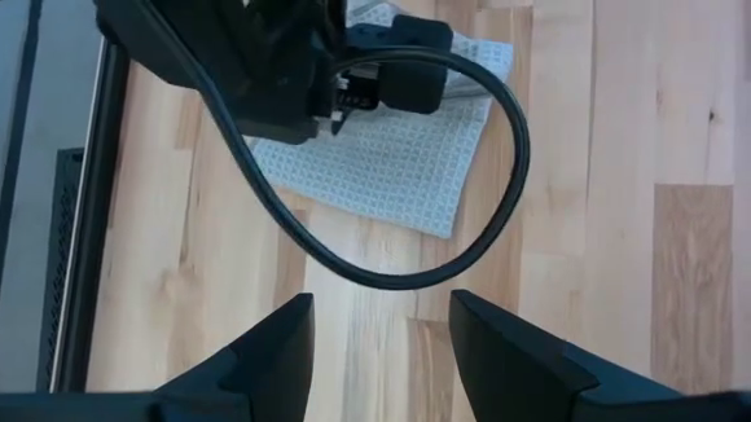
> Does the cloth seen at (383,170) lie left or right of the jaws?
right
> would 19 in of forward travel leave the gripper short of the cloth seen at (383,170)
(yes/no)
no
